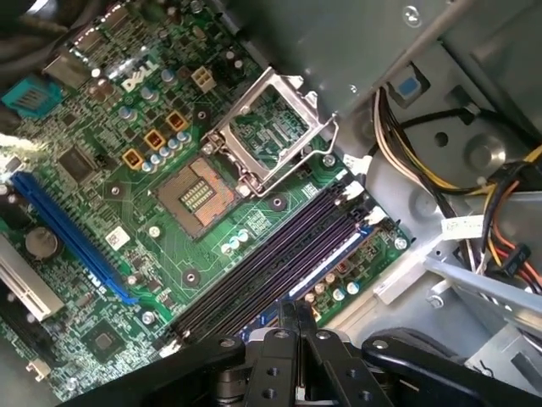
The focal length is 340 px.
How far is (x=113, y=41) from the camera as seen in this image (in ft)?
0.705

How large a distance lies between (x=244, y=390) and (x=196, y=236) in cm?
12.6

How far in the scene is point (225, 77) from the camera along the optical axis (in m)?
0.214

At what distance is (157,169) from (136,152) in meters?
0.016

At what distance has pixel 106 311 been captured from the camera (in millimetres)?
219

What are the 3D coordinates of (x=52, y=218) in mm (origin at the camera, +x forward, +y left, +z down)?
(208, 137, 7)

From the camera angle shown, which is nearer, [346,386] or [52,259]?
[346,386]

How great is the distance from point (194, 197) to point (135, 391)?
0.147 meters

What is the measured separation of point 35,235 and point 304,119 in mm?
184

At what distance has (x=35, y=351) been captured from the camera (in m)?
0.214

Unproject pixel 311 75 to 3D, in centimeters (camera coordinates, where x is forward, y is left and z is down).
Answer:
(17.8, -2.1, -7.1)

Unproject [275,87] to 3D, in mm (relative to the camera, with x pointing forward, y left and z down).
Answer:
(196, -2, -70)

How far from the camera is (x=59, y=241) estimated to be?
213mm

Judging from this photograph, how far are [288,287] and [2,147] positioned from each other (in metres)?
0.207

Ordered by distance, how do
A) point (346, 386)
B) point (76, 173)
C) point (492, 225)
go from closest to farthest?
1. point (346, 386)
2. point (492, 225)
3. point (76, 173)

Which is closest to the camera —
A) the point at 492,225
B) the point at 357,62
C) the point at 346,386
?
the point at 346,386

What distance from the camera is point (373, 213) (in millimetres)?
203

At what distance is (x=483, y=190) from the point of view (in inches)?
7.90

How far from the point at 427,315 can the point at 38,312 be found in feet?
0.838

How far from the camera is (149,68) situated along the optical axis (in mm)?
215

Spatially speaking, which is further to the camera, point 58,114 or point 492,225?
point 58,114

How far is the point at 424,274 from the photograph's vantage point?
0.232m
